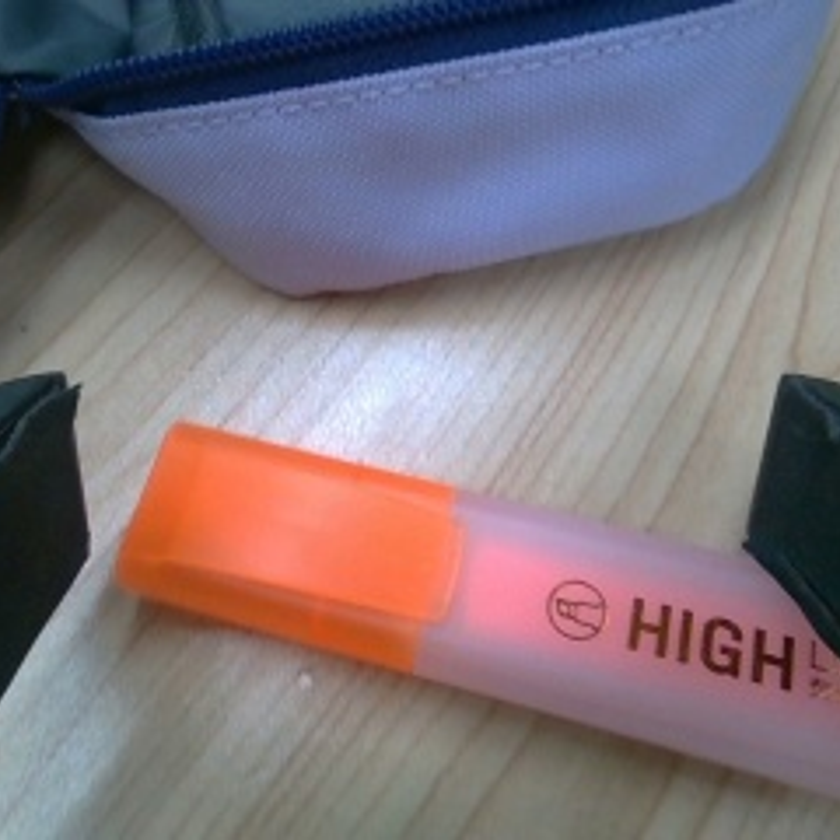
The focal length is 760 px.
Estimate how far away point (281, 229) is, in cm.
11.1
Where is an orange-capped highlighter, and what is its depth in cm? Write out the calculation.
Location: (624, 631)
Edge pixels: (596, 724), (649, 539)
Size in pixels = sqrt((649 - 596)^2 + (724 - 539)^2) = 192 px
True size ≈ 2.3 cm
Distance from the camera = focal length * true size / size in pixels = 760 * 2.3 / 192 = 9.1 cm
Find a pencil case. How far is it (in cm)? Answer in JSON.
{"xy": [383, 145], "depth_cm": 10.2}
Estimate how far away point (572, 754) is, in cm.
9.6
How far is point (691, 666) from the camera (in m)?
0.089
